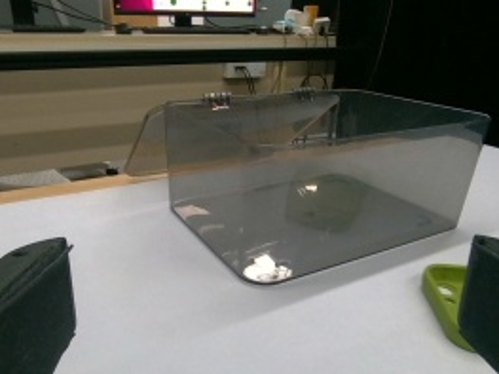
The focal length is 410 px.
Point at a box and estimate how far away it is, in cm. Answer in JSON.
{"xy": [321, 175], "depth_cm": 26.2}
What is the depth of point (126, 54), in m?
1.087
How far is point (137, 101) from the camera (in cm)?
147.9
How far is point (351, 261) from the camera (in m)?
0.314
